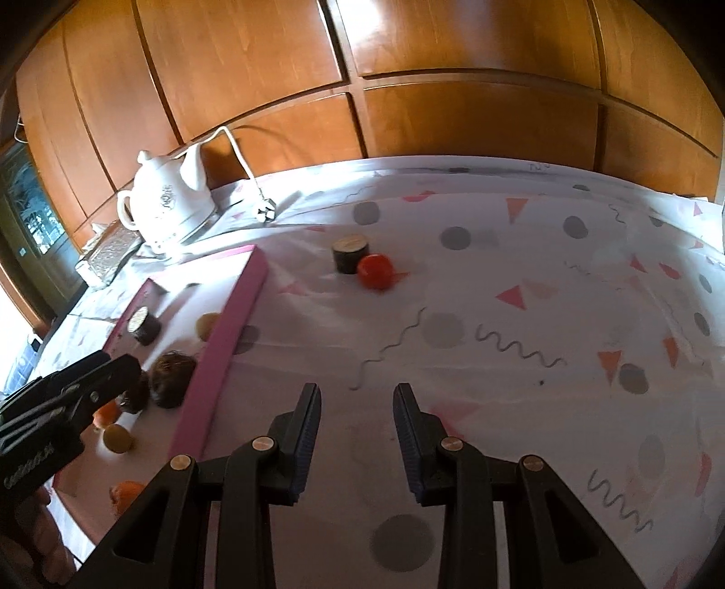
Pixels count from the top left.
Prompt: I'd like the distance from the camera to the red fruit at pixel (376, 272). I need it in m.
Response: 0.218 m

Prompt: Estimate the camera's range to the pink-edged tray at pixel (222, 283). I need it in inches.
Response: 10.8 in

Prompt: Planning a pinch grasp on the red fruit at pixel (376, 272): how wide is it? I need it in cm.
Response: 3.0 cm

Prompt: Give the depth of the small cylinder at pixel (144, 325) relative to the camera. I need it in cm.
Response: 22.9 cm

